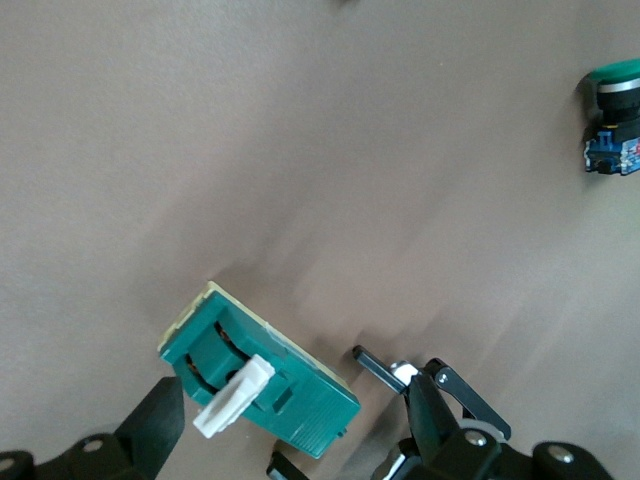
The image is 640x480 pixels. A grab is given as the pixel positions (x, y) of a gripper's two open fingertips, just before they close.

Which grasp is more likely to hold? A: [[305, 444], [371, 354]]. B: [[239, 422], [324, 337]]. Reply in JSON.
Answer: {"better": "B", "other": "off_balance"}

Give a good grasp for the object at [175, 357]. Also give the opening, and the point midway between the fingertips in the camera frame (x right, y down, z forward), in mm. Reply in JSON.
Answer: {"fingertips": [[239, 422], [308, 333]], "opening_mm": 66, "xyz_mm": [-29, 81, 230]}

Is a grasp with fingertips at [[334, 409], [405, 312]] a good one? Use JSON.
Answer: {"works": false, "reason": "blocked"}

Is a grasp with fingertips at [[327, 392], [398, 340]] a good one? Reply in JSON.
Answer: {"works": false, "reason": "blocked"}

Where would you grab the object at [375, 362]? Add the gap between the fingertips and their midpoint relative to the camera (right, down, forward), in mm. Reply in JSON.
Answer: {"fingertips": [[369, 380], [384, 338]], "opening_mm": 32, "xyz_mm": [37, 81, 263]}

